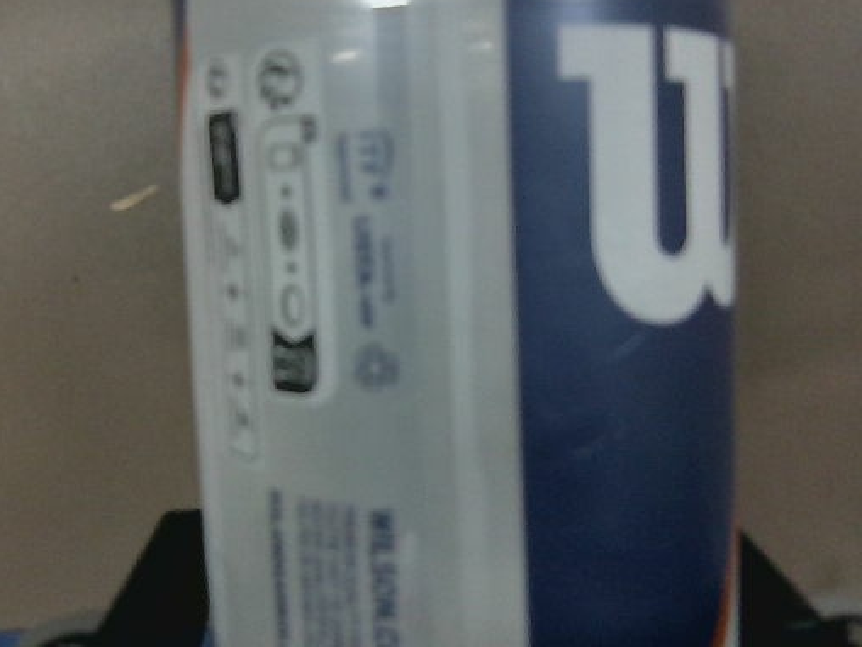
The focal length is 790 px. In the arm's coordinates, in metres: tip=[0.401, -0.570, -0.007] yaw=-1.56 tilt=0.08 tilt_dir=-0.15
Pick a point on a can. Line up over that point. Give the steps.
Can: pixel (458, 60)
Spot straight below the gripper: (435, 525)
Gap right in the picture ≈ -0.002 m
Gap up in the picture ≈ 0.078 m
Picture right, in the arm's axes = (cos(yaw), sin(yaw)) = (cos(-1.56), sin(-1.56)) = (0.011, -1.000)
Picture up, in the arm's axes = (-sin(yaw), cos(yaw)) = (1.000, 0.011)
Move = gap right × picture right + gap up × picture up = -0.002 × (0.011, -1.000) + 0.078 × (1.000, 0.011) = (0.078, 0.003) m
New position = tip + move = (0.401, -0.570) + (0.078, 0.003) = (0.479, -0.567) m
Length of the move = √(0.078² + 0.003²) = 0.078 m
Lined up already (within 0.02 m)? 0.078 ≥ 0.02, so no
